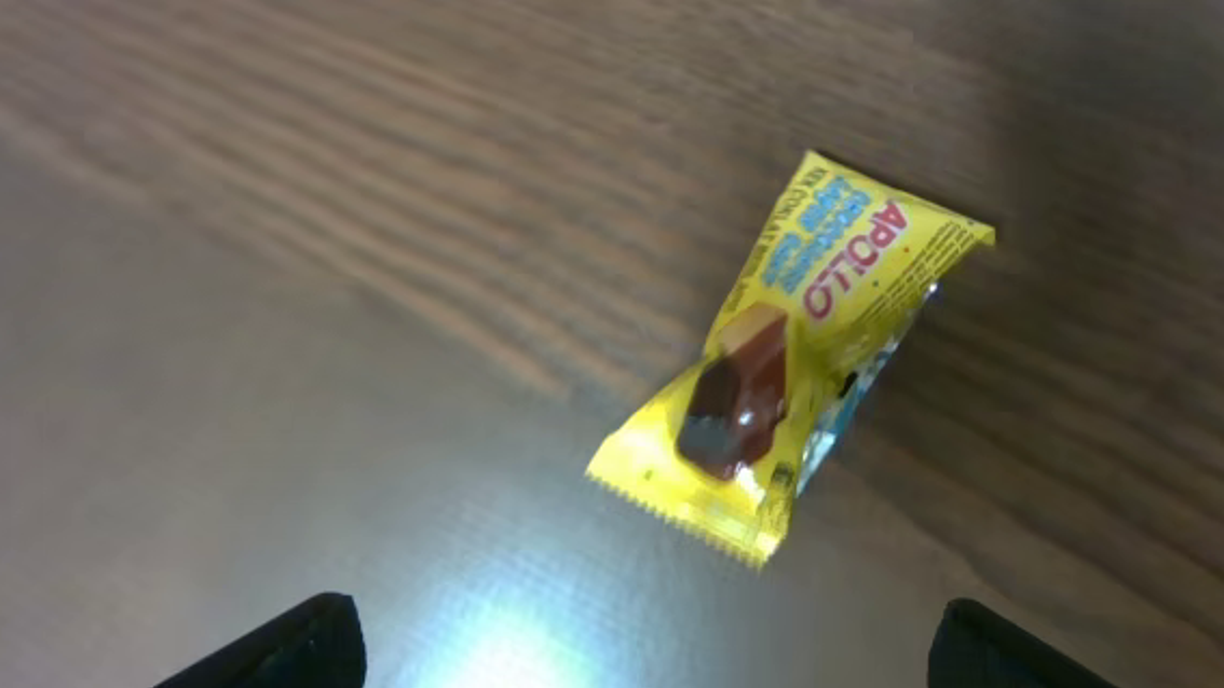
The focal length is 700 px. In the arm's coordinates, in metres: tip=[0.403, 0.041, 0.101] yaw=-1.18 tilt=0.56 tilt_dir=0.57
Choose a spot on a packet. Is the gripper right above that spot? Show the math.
Packet: at (711, 458)
Where the gripper would land: (681, 536)
Gap right in the image ≈ 0.010 m
Gap up in the image ≈ 0.023 m
Image right, in the arm's axes = (cos(yaw), sin(yaw)) = (cos(-1.18), sin(-1.18)) = (0.381, -0.925)
Image up, in the arm's axes = (-sin(yaw), cos(yaw)) = (0.925, 0.381)
Move = gap right × image right + gap up × image up = 0.010 × (0.381, -0.925) + 0.023 × (0.925, 0.381) = (0.025, 0.000) m
Goal = tip + move = (0.403, 0.041) + (0.025, 0.000) = (0.428, 0.041) m
Length of the move = √(0.025² + 0.000²) = 0.025 m
Lined up (within 0.02 m)? 0.025 ≥ 0.02, so no
